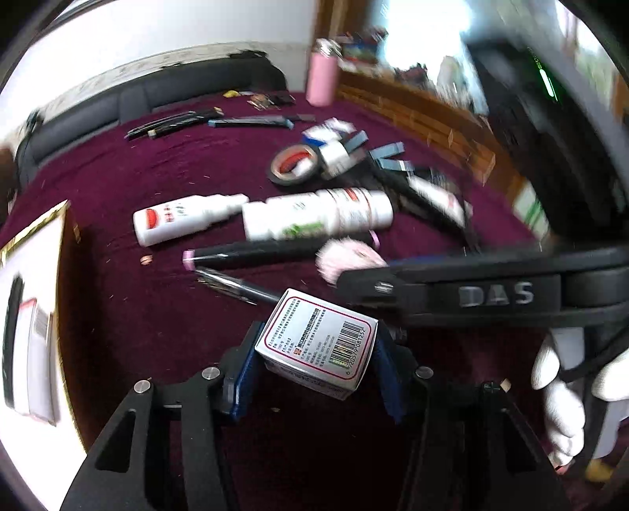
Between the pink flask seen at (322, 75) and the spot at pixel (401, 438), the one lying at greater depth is the pink flask seen at (322, 75).
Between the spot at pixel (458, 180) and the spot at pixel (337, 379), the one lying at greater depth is the spot at pixel (458, 180).
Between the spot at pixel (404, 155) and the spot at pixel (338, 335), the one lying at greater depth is the spot at pixel (404, 155).
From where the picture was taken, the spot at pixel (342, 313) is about 4.0 inches away.
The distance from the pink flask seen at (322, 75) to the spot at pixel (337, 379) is 24.4 inches.
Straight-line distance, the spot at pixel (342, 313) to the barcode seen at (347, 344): 0.6 inches.
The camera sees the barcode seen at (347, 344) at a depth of 3.7 inches.
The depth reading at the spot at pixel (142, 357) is 4.4 inches.
